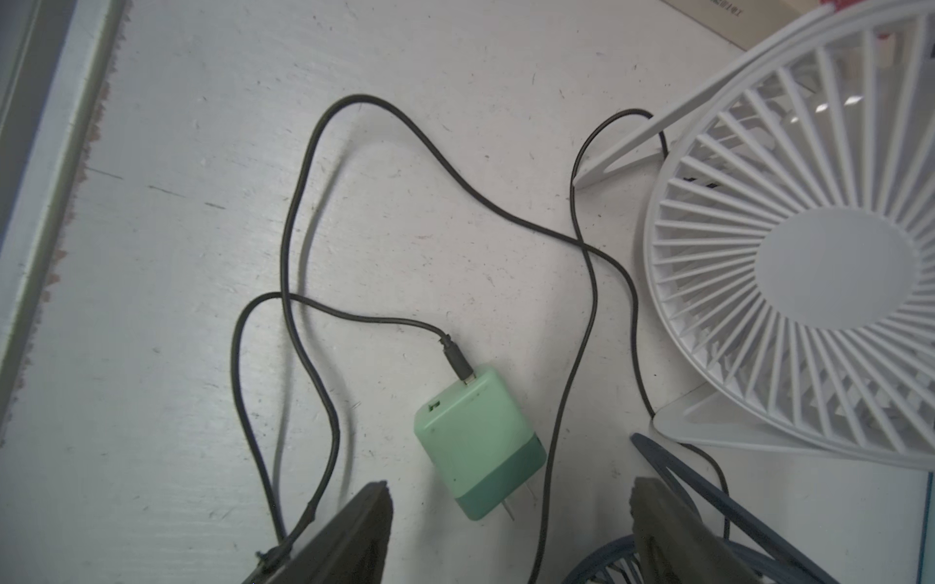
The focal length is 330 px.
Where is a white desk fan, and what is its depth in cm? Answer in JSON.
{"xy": [790, 238], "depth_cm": 10.8}
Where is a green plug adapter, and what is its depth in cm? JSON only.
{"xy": [478, 439], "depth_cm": 13.6}
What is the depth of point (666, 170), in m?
0.12
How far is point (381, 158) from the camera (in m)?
0.15
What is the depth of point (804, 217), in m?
0.10
